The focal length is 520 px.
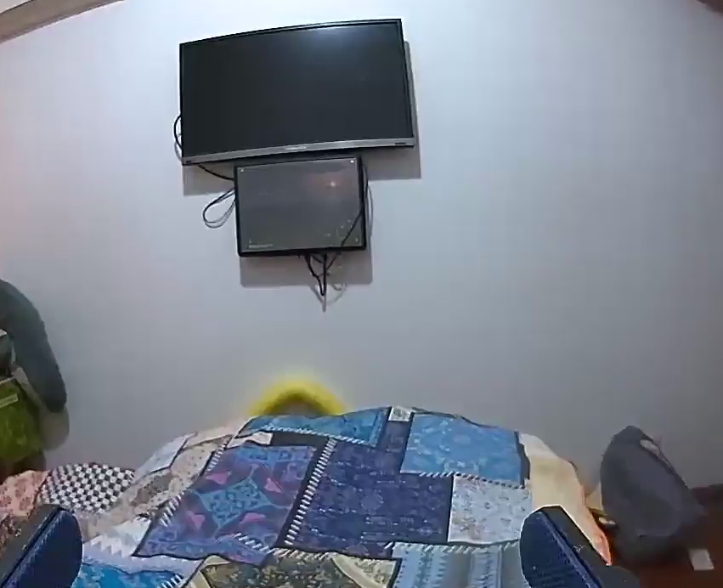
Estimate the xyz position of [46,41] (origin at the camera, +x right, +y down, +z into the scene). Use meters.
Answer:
(-1.180, -1.053, 1.628)

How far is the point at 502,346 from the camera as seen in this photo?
1.637 m

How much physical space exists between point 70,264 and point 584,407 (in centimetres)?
184.6

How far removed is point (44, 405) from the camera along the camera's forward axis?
1.553 metres

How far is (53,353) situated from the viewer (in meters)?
1.665

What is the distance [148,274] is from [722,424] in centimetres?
218.4

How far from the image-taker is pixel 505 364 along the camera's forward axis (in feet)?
5.380

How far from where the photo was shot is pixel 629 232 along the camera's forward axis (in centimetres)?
160.9

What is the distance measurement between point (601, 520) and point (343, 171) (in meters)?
1.393

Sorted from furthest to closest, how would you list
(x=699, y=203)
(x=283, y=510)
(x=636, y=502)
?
(x=699, y=203) > (x=636, y=502) > (x=283, y=510)

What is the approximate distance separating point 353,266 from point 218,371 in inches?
21.87

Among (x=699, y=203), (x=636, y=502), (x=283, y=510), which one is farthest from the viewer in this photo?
(x=699, y=203)

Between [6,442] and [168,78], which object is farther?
[168,78]

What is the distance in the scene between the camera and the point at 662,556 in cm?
126.8

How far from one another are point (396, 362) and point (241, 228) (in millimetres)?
632

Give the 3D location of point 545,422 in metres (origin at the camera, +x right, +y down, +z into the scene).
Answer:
(0.622, 0.410, 1.648)

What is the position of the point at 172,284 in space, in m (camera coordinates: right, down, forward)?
(-0.615, -0.041, 1.649)

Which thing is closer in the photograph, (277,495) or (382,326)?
(277,495)

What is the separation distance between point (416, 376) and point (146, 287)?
3.066 ft

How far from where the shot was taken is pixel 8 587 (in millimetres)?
68

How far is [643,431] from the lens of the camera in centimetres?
164.5

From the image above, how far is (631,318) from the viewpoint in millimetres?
1624

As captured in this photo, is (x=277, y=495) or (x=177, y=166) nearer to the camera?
(x=277, y=495)
